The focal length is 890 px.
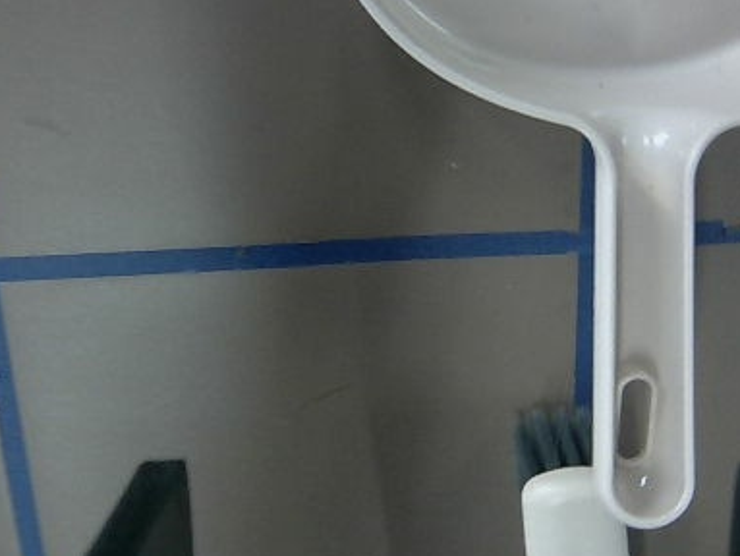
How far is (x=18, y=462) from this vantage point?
36.2 centimetres

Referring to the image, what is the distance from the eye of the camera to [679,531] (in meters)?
0.382

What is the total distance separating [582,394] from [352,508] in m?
0.107

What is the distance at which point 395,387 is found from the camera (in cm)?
36.3

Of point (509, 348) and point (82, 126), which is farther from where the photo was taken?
point (509, 348)

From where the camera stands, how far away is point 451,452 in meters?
0.370

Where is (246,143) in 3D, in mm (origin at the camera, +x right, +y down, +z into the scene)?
(-47, -51, 339)

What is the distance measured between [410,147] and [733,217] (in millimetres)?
133

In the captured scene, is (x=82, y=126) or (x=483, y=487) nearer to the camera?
(x=82, y=126)

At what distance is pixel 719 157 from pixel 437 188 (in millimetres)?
112

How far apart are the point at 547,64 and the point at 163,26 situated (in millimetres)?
143

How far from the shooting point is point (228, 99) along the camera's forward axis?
33.5 centimetres

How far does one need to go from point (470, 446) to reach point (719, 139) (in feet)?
0.520

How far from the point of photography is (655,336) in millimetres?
293

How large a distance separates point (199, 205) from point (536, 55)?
13.9 centimetres

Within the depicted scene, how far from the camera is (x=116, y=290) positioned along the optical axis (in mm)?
349

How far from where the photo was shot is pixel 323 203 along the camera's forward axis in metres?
0.346

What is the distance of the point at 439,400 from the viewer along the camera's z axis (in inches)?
14.37

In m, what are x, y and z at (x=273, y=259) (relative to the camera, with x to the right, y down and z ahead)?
(-0.038, -0.007, 0.349)

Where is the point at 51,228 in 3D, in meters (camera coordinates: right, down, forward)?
(-0.121, -0.019, 0.343)
